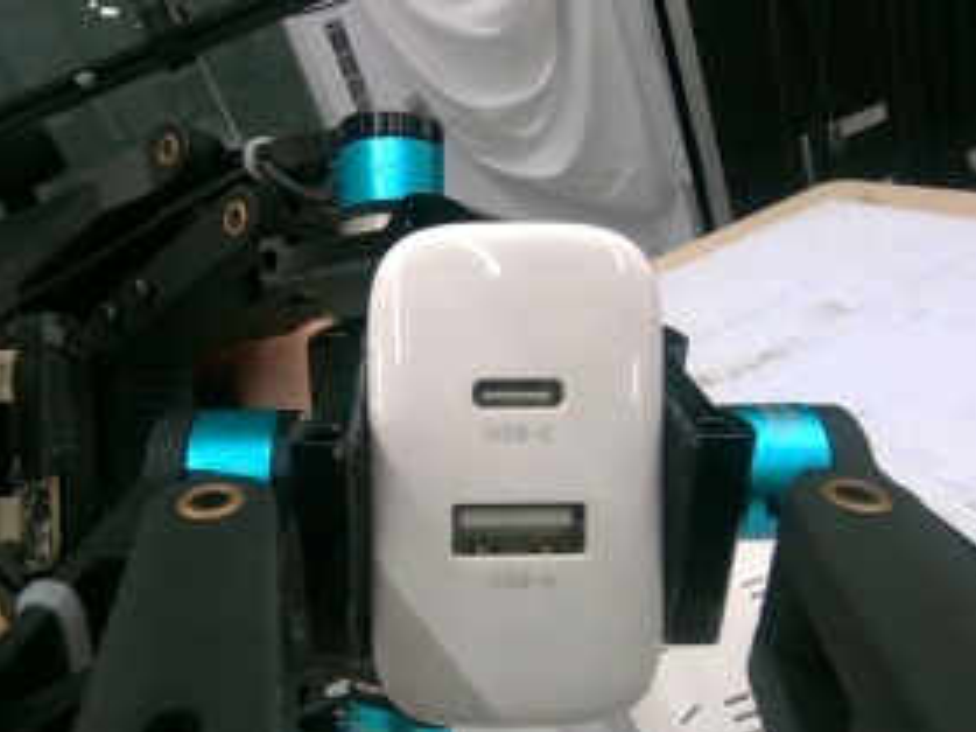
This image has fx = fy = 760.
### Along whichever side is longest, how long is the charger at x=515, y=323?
about 2.2 inches

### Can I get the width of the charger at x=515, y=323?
about 1.3 inches

